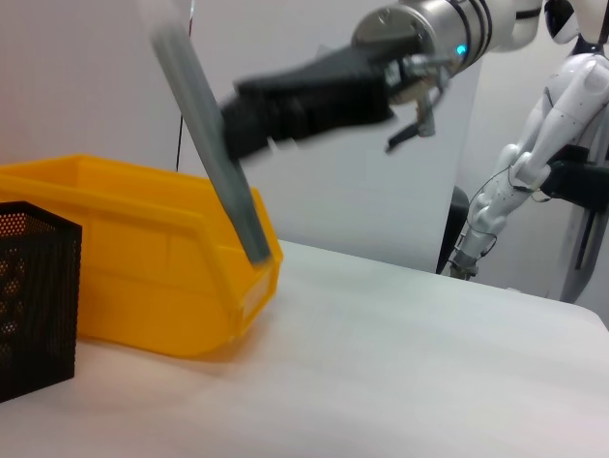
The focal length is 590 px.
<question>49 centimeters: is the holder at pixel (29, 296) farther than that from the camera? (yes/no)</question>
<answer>No</answer>
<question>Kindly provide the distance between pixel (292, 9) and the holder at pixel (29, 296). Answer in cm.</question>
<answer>56.8 centimeters</answer>
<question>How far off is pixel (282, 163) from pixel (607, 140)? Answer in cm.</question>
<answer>138.2 centimeters</answer>
